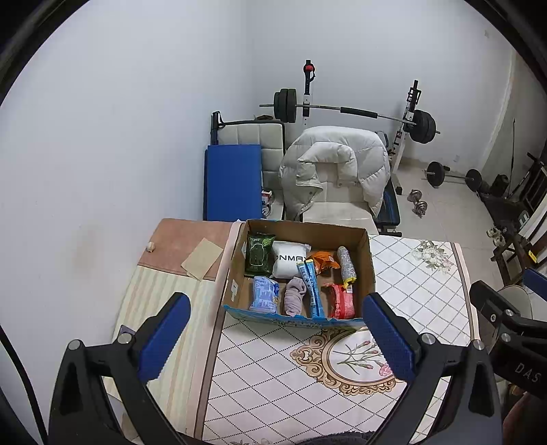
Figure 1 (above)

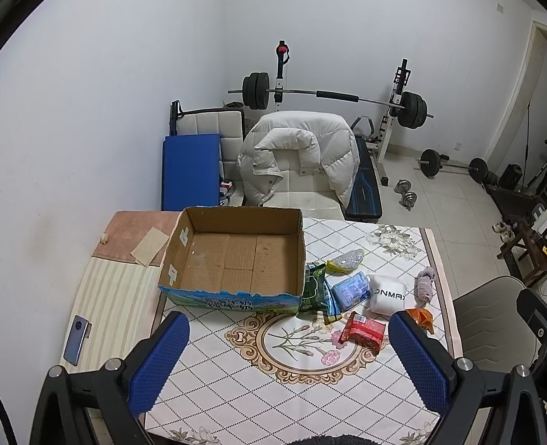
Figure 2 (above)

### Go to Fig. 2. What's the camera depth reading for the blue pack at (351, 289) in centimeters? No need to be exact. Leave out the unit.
56

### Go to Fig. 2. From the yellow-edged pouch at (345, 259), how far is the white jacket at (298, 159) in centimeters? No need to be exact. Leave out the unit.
66

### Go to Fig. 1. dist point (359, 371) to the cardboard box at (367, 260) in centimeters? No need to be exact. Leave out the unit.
29

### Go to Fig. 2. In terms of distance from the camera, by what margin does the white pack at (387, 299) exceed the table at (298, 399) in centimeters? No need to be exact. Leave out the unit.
10

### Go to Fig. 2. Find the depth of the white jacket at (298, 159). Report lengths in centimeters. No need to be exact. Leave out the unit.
114

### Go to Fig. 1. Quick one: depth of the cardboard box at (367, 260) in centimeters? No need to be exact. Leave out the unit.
49

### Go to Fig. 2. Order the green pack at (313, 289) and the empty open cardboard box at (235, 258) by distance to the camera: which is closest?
green pack

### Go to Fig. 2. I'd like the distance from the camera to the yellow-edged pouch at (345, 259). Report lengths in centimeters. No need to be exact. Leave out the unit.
62

